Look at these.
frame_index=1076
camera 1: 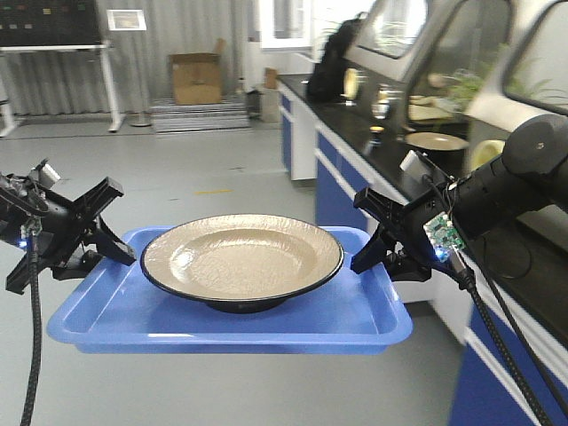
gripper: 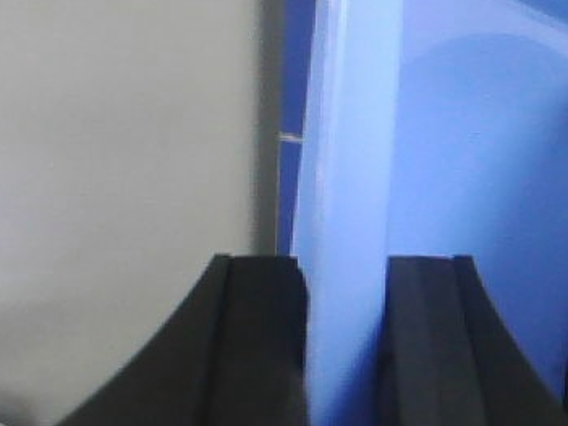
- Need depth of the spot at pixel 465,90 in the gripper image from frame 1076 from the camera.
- Approx. 20.2 cm.
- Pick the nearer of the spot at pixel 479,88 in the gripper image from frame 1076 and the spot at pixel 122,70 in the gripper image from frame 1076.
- The spot at pixel 479,88 in the gripper image from frame 1076.
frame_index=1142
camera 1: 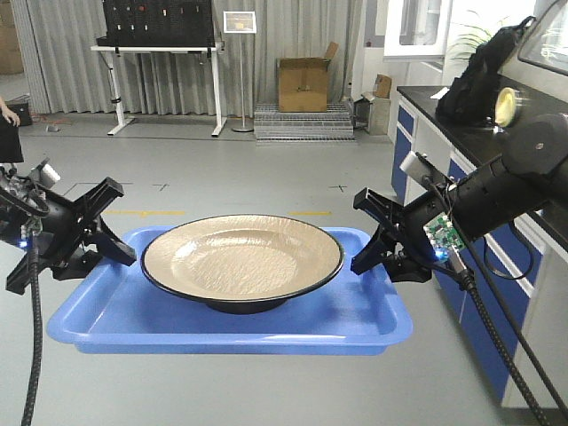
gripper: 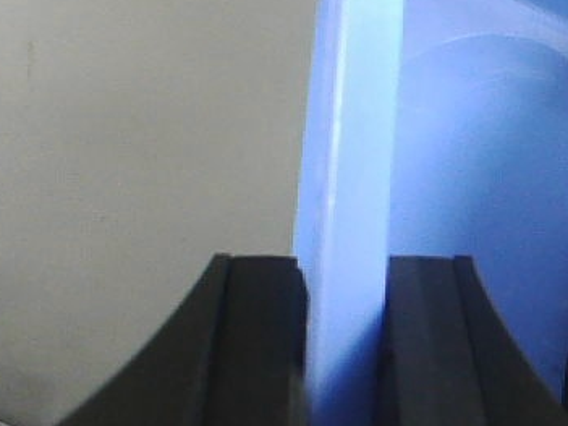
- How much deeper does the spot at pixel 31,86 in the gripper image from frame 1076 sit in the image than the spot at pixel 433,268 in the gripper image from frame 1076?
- Approx. 100.6 cm.
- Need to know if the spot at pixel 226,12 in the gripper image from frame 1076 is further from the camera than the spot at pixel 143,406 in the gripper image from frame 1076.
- Yes.
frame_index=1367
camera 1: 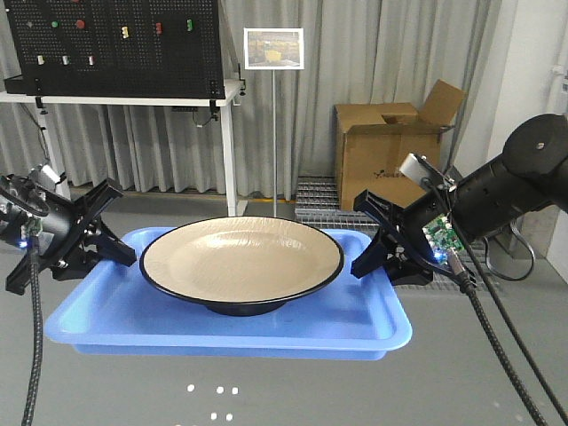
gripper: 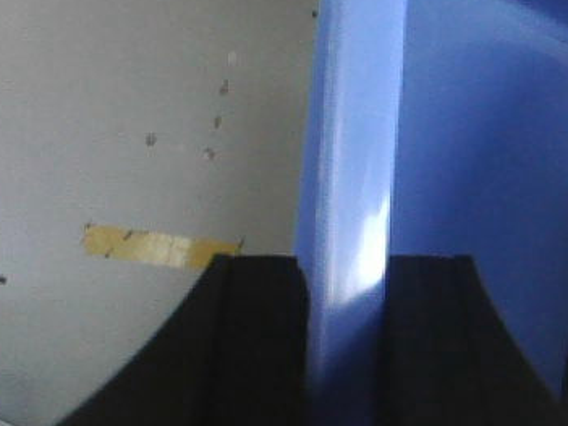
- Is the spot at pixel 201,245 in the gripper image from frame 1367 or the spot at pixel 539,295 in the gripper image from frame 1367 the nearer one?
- The spot at pixel 539,295 in the gripper image from frame 1367.
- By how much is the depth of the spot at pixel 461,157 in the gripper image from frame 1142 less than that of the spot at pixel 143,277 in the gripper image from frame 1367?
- 104.5 cm.
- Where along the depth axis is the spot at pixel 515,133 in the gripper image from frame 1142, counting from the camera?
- Approx. 22.5 cm.
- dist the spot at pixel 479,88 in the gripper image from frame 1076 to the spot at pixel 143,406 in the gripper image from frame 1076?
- Approx. 15.1 cm.
